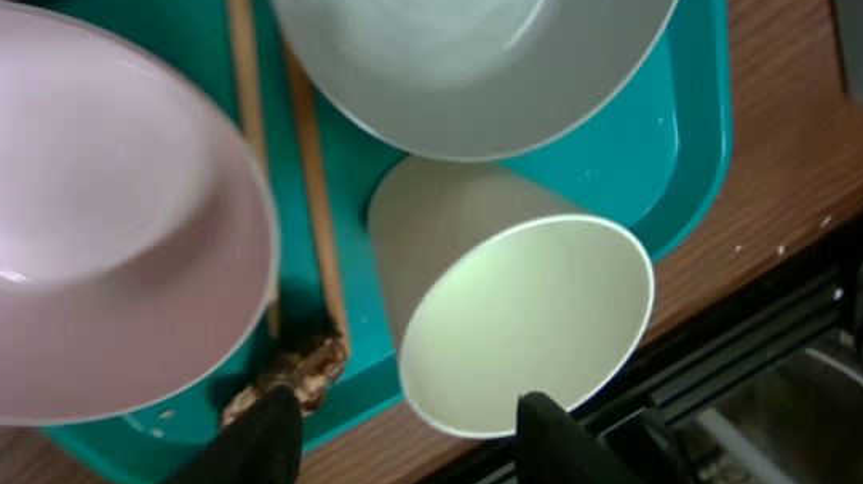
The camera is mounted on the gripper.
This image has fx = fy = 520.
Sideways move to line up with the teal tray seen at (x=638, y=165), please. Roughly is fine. right 104 mm
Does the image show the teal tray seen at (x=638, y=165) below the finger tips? no
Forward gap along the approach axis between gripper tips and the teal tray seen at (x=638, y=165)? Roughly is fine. 153 mm
